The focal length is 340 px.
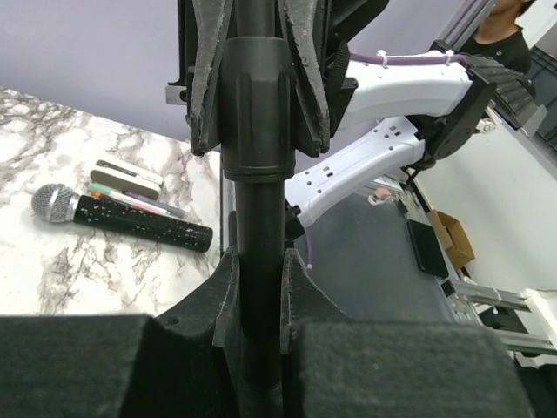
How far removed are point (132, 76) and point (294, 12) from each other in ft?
1.949

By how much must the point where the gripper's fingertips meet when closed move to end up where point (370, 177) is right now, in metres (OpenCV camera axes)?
(0.126, -0.067, 0.308)

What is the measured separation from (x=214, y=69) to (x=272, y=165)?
3.4 centimetres

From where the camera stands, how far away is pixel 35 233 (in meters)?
0.429

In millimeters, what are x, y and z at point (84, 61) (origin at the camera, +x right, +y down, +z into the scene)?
(-337, -260, 578)

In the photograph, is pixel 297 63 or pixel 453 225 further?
pixel 453 225

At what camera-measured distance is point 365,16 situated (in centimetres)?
25.3

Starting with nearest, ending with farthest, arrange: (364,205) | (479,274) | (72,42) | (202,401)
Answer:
(202,401) → (72,42) → (364,205) → (479,274)

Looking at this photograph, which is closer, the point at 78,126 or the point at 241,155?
the point at 241,155

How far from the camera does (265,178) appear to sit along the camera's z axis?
110 millimetres

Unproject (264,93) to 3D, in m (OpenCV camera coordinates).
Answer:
(-0.005, -0.036, 0.103)

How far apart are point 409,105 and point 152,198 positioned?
1.300ft

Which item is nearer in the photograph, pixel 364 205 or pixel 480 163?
pixel 364 205

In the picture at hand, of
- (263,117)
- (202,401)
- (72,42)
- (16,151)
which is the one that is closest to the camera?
(202,401)

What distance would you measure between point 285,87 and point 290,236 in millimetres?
366

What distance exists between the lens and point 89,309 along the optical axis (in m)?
0.401

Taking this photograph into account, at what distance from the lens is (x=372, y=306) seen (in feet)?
2.033

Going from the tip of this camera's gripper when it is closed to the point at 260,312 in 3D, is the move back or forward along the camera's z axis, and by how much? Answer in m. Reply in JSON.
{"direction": "back", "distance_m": 0.024}

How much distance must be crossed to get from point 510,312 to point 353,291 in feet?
1.581

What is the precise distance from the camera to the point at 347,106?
0.307 m

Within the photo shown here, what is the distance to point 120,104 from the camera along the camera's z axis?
0.640m

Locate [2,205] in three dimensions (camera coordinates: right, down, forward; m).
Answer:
(-0.359, -0.011, 0.434)

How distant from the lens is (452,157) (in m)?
2.606

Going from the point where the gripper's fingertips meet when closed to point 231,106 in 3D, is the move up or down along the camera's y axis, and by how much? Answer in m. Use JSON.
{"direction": "up", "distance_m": 0.052}

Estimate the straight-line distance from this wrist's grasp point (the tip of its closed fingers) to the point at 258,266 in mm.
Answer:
26

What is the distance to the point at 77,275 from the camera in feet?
1.378

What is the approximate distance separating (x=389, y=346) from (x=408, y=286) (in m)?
0.737
